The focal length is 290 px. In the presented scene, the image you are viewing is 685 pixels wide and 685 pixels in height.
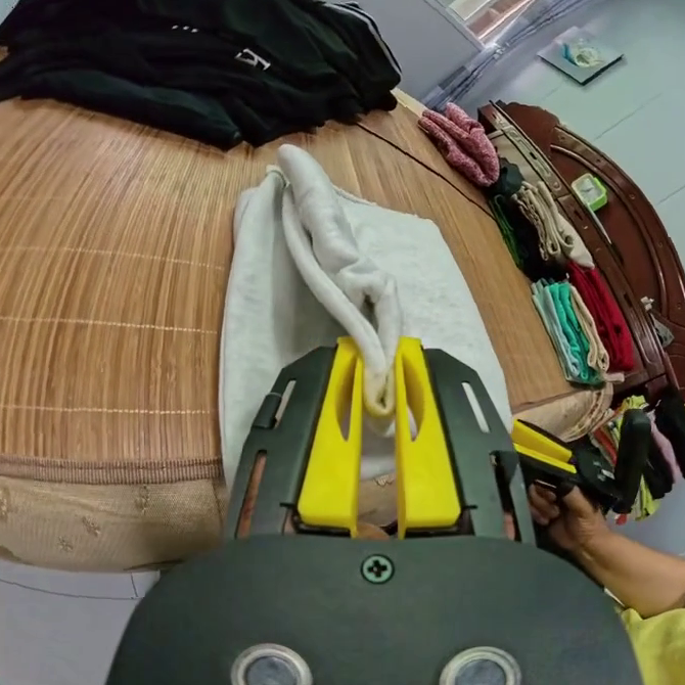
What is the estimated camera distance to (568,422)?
869mm

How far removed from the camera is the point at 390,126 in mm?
976

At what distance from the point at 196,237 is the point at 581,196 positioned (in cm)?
218.0

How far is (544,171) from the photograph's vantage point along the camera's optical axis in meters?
1.488

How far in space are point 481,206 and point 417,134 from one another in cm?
46.7

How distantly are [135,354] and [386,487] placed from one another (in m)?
0.335

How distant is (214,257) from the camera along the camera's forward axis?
13.67 inches

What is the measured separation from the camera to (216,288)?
332 mm

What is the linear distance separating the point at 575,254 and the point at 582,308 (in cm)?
28.7

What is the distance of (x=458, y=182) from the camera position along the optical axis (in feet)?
3.697

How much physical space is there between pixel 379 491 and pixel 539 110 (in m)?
2.954

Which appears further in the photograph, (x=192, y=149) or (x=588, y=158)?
(x=588, y=158)

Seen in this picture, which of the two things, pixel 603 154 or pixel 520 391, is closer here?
pixel 520 391

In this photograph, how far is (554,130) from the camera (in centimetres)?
150.4

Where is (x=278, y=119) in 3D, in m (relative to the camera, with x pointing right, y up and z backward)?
(-0.154, 0.489, -0.523)

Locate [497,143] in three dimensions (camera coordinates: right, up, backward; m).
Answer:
(1.172, 1.577, -1.740)

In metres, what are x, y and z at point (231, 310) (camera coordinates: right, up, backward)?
(-0.109, 0.031, -0.273)

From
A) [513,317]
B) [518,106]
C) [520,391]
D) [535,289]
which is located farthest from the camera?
[518,106]

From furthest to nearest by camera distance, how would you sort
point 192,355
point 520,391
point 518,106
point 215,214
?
point 518,106
point 520,391
point 215,214
point 192,355

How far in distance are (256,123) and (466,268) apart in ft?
2.113

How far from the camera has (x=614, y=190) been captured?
1.206 m

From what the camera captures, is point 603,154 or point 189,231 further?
point 603,154

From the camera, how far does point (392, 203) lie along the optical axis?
0.682 m
